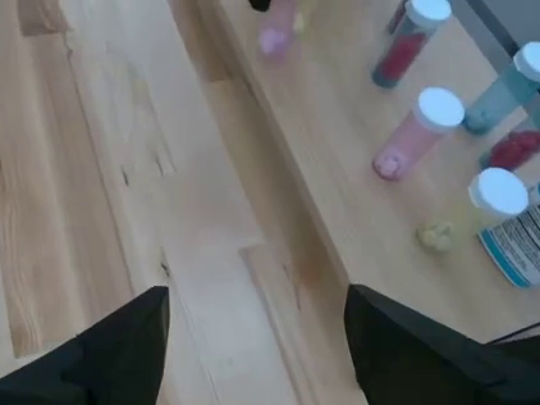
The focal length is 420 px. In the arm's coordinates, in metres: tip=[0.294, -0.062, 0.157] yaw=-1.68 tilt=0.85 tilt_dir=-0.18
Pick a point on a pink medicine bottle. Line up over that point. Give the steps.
Pink medicine bottle: pixel (435, 115)
Where the gripper would land: (215, 388)
Offset right in the picture ≈ 0.109 m
Offset up in the picture ≈ 0.125 m
Picture right, in the arm's axes = (cos(yaw), sin(yaw)) = (cos(-1.68), sin(-1.68)) = (-0.109, -0.994)
Picture up, in the arm's axes = (-sin(yaw), cos(yaw)) = (0.994, -0.109)
Move = offset right * picture right + offset up * picture up = 0.109 * (-0.109, -0.994) + 0.125 * (0.994, -0.109) = (0.112, -0.122) m
Goal = tip + move = (0.294, -0.062) + (0.112, -0.122) = (0.406, -0.184) m
Length of the move = sqrt(0.112^2 + (-0.122)^2) = 0.166 m
Already lined up (within 0.02 m)? 0.166 >= 0.02, so no
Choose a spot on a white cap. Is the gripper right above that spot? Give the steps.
White cap: pixel (538, 59)
Where the gripper would land: (215, 388)
Offset right in the picture ≈ 0.186 m
Offset up in the picture ≈ 0.176 m
Picture right, in the arm's axes = (cos(yaw), sin(yaw)) = (cos(-1.68), sin(-1.68)) = (-0.109, -0.994)
Picture up, in the arm's axes = (-sin(yaw), cos(yaw)) = (0.994, -0.109)
Move = offset right * picture right + offset up * picture up = 0.186 * (-0.109, -0.994) + 0.176 * (0.994, -0.109) = (0.155, -0.204) m
Goal = tip + move = (0.294, -0.062) + (0.155, -0.204) = (0.449, -0.266) m
Length of the move = sqrt(0.155^2 + (-0.204)^2) = 0.256 m
Lined up (within 0.02 m)? 0.256 >= 0.02, so no
